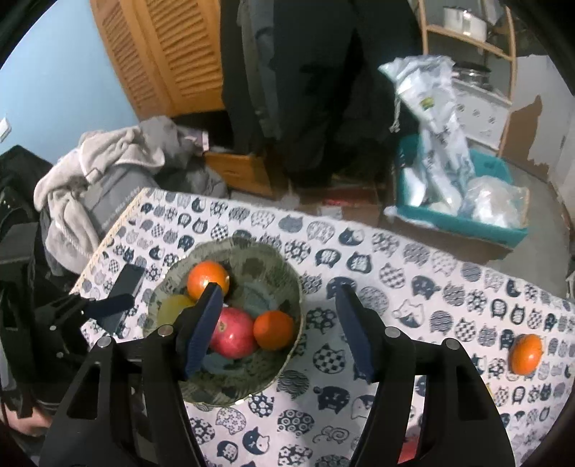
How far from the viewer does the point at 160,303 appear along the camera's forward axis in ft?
1.017

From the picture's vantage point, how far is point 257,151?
1.998ft

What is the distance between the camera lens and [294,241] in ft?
1.147

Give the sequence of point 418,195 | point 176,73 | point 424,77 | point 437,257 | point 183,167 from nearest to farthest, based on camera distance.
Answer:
point 437,257
point 424,77
point 418,195
point 176,73
point 183,167

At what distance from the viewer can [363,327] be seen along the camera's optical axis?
7.7cm

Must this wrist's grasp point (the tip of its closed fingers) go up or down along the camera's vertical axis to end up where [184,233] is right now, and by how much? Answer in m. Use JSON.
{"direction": "up", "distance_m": 0.035}

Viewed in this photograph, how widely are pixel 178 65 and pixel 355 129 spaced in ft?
2.100

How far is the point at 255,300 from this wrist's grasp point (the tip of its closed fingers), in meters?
0.201

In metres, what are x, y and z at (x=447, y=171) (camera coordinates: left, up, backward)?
(-0.369, 0.132, -0.367)

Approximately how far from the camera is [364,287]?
265 millimetres

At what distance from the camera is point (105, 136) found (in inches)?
18.67

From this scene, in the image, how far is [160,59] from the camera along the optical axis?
1.796ft

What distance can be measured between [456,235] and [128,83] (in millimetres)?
1363

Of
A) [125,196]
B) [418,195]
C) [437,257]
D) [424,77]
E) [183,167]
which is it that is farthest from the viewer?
[183,167]

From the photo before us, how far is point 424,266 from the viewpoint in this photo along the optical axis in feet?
0.873

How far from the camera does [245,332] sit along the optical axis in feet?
0.764

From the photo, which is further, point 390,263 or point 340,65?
point 340,65

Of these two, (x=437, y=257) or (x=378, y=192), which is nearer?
(x=437, y=257)

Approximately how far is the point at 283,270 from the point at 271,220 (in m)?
0.095

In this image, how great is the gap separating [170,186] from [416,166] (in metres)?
0.817

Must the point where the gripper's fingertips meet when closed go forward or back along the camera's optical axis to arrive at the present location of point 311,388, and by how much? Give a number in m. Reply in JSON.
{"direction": "forward", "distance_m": 0.074}

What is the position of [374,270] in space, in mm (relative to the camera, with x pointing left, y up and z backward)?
(-131, -51, -278)

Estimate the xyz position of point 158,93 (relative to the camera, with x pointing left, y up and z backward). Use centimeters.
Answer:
(50.6, 58.7, -70.2)

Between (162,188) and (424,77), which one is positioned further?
(162,188)

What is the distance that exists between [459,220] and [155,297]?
1.846 feet

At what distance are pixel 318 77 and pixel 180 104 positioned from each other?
620 mm

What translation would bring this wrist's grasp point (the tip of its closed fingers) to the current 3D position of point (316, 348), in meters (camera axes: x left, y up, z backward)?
(-0.044, -0.100, -0.103)
